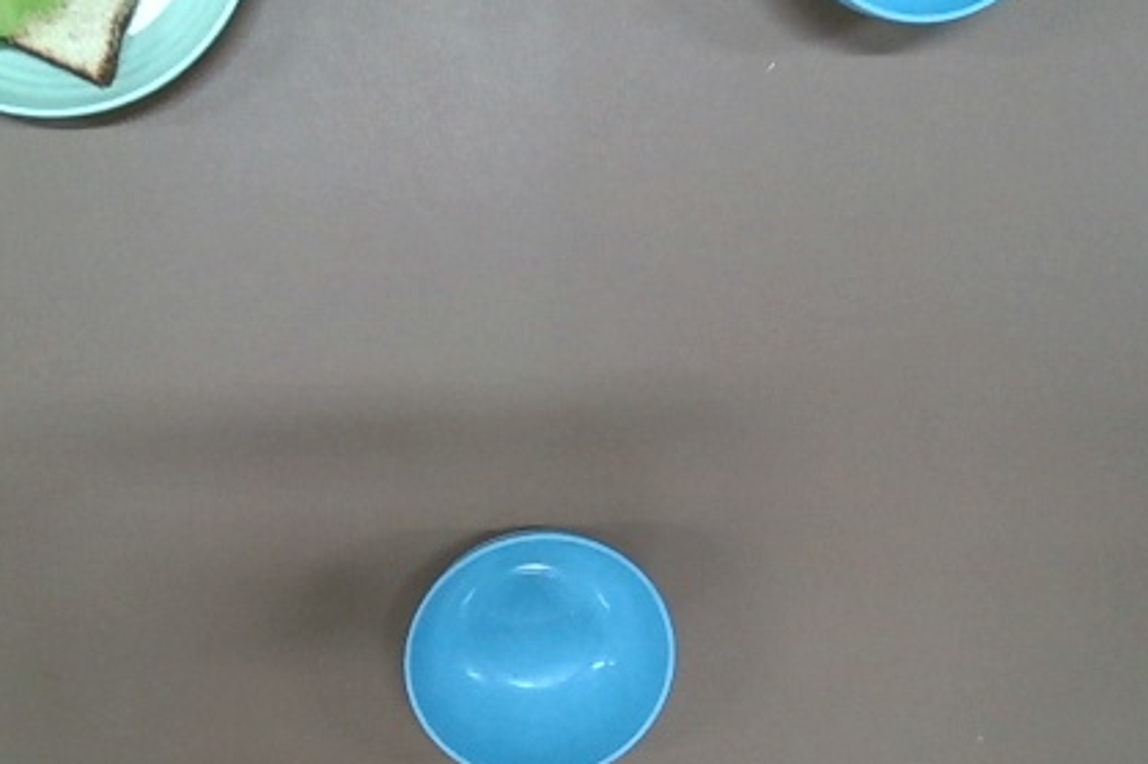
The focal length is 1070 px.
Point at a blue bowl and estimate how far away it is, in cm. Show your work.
Position in the image: (542, 638)
Opposite edges: (446, 752), (633, 565)
Size in pixels = √((633 - 446)² + (752 - 565)²) = 264 px
Physical size ≈ 13.5 cm
Distance = focal length · physical size / size in pixels = 1070 · 13.5 / 264 = 54.7 cm
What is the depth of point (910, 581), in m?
0.588
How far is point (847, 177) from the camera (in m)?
0.534
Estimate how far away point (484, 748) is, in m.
0.551
